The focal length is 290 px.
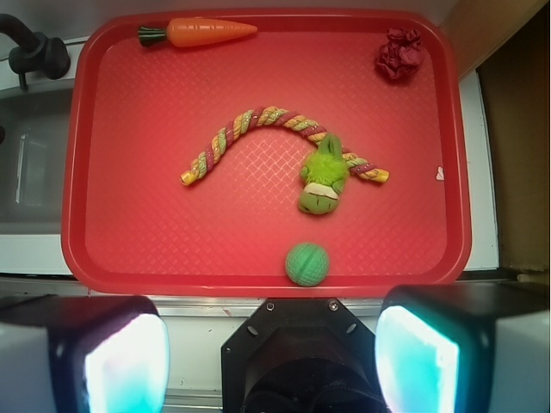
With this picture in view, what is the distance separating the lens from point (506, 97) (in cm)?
26.0

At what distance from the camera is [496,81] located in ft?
0.891

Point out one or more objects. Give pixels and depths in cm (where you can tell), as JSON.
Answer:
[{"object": "ball", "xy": [307, 264], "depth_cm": 24.6}, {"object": "orange carrot toy", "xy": [203, 33], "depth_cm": 29.2}, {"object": "braided rope toy", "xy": [360, 164]}, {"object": "red scrunchie", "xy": [399, 54], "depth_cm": 27.6}]

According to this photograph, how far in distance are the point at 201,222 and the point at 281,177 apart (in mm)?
93

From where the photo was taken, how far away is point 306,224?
0.934 feet

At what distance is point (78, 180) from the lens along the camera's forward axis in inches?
11.31

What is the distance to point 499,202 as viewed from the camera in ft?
0.914

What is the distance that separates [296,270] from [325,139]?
0.409 ft

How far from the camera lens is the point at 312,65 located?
300 mm

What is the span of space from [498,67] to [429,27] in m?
0.083

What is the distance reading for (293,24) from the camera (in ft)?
0.978

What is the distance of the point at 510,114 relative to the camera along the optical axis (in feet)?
0.845

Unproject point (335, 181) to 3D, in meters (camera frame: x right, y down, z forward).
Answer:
(0.067, -0.026, 0.260)

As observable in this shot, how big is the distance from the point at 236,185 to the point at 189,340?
0.537ft

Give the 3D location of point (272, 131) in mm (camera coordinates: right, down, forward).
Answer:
(11, -83, 295)
